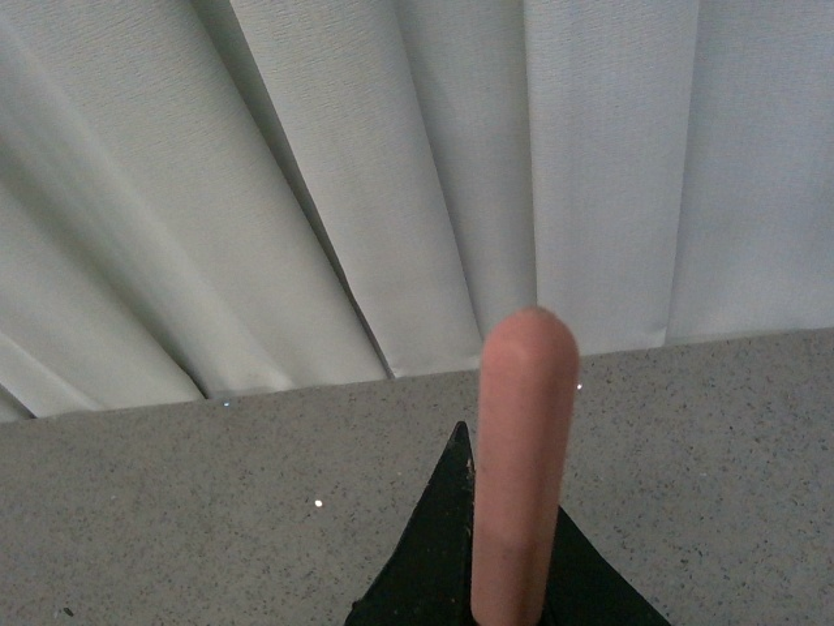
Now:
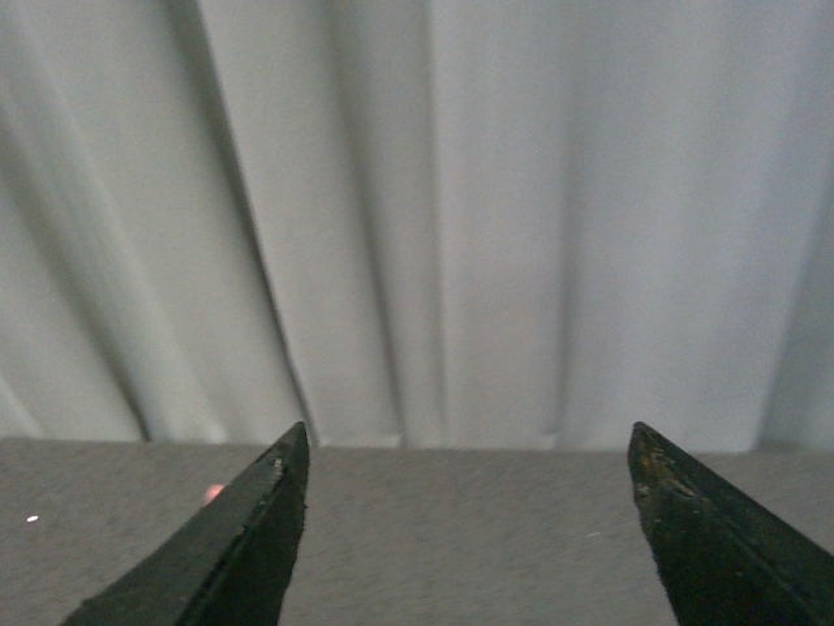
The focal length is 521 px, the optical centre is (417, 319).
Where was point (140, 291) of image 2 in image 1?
[159, 243]
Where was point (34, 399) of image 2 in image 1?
[77, 377]
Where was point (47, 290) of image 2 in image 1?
[52, 258]
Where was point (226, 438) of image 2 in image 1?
[289, 384]
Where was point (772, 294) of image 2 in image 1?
out of view
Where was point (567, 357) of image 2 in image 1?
[681, 238]
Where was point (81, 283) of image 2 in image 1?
[88, 243]
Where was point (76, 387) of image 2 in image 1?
[117, 358]
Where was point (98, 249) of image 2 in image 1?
[96, 201]
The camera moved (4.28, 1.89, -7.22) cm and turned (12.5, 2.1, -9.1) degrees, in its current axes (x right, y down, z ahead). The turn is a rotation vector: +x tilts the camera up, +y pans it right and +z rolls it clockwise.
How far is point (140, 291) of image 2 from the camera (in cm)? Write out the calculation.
In image 1: (159, 243)
Lens distortion: small
Without the rotation = (159, 243) rotated by (-12.5, -2.1, 9.1) degrees = (146, 315)
Disparity in y = 315 - 291 = 24 px
Pixels from centre = 315 - 319 = -4 px
Depth = (focal length * move down - pixels from centre * move ahead) / disparity = (521 * 1.89 - (-4) * (-7.22)) / 24 = (984.69 - 28.88) / 24 = 955.81 / 24 = 39.8 cm
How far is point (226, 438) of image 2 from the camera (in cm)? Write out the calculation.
In image 1: (289, 384)
Lens distortion: small
Without the rotation = (289, 384) rotated by (-12.5, -2.1, 9.1) degrees = (243, 481)
Disparity in y = 481 - 438 = 43 px
Pixels from centre = 481 - 319 = 162 px
Depth = (focal length * move down - pixels from centre * move ahead) / disparity = (521 * 1.89 - 162 * (-7.22)) / 43 = (984.69 - (-1169.64)) / 43 = 2154.33 / 43 = 50.1 cm
